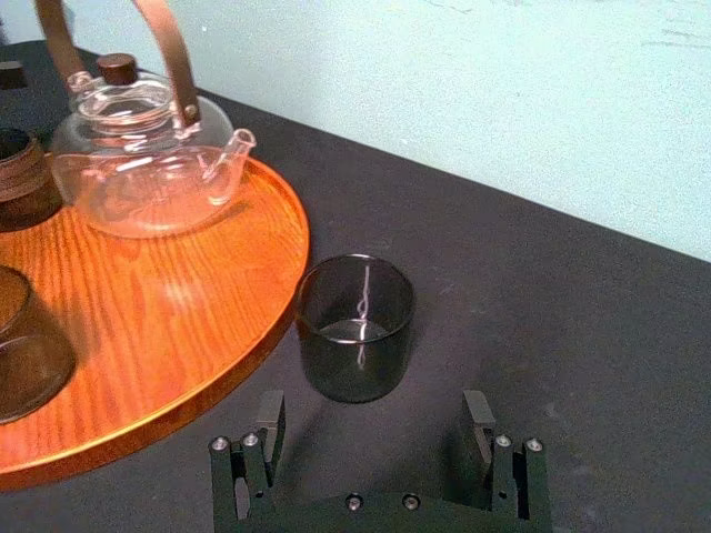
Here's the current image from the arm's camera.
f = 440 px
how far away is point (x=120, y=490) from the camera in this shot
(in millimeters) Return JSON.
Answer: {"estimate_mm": 215}
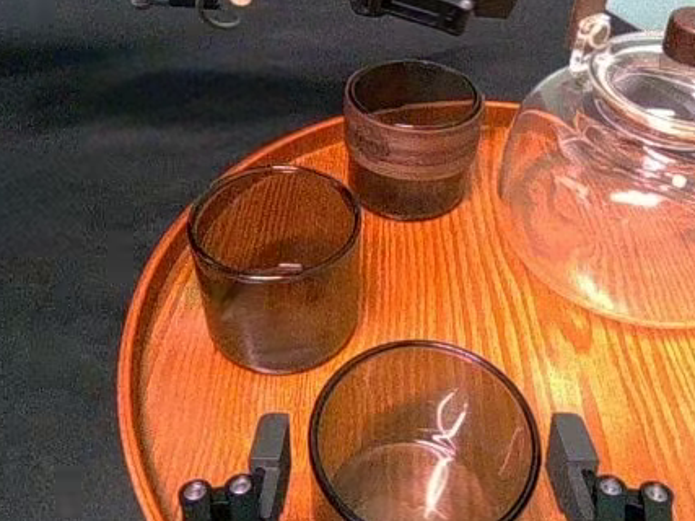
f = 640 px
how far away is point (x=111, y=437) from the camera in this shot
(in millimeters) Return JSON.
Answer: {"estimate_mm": 254}
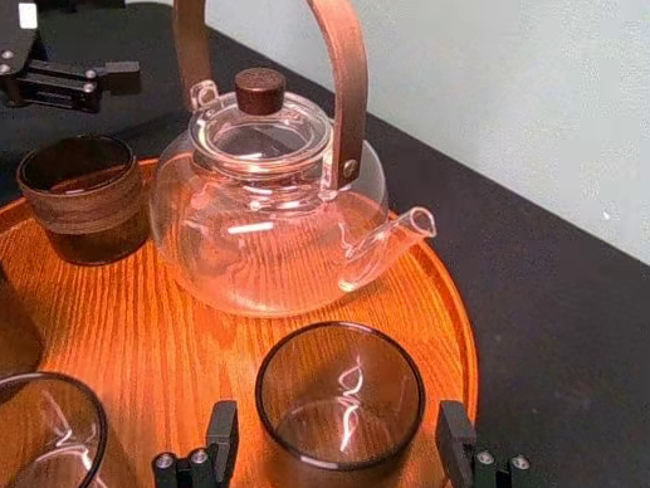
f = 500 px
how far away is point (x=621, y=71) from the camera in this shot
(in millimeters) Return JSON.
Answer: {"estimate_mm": 323}
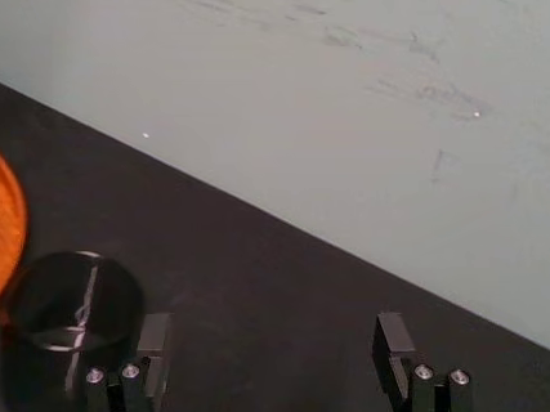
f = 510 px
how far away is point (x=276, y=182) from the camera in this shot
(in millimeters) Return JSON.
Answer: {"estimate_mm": 474}
